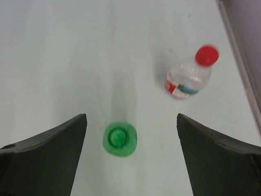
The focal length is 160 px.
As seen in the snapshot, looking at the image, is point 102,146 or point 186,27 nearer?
point 102,146

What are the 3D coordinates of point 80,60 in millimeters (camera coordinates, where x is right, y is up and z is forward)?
(-137, 101, 419)

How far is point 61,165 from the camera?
9.8cm

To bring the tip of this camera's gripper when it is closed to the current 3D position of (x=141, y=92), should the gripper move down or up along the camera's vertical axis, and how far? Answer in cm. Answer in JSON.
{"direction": "up", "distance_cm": 3.3}

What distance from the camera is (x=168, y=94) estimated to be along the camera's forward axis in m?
0.398

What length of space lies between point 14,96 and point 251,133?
0.581 m

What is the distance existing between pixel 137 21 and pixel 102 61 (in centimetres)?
15.9

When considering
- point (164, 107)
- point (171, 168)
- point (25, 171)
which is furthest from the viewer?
point (164, 107)

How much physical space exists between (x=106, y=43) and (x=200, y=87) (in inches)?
10.66

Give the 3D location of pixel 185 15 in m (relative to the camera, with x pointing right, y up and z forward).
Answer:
(0.159, 0.250, 0.471)

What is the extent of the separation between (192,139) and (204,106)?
1.029 ft

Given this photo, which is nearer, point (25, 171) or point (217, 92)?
point (25, 171)

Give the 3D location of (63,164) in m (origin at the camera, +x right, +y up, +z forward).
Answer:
(-0.044, -0.041, 0.100)

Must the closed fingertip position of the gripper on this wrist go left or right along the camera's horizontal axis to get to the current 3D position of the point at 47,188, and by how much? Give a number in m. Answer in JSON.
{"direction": "left", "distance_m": 0.043}

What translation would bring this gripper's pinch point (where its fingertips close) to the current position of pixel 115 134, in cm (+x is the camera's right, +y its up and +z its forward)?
(-2.2, -3.1, 6.6)

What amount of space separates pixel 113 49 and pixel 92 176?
0.318m

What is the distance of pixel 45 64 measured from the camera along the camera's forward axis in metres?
0.414

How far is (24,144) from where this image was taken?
7.9 cm

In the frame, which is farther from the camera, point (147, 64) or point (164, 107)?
point (147, 64)

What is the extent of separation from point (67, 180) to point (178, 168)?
300 millimetres

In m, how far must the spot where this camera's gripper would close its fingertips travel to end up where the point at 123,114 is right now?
0.233

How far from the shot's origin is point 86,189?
1.095 feet

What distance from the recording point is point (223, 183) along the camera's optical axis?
0.241 feet

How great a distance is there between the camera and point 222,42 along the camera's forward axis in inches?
17.60

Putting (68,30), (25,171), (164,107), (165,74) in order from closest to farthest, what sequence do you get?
(25,171), (164,107), (165,74), (68,30)

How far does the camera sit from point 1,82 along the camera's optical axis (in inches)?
15.62

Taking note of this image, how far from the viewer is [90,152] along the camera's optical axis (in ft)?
1.164
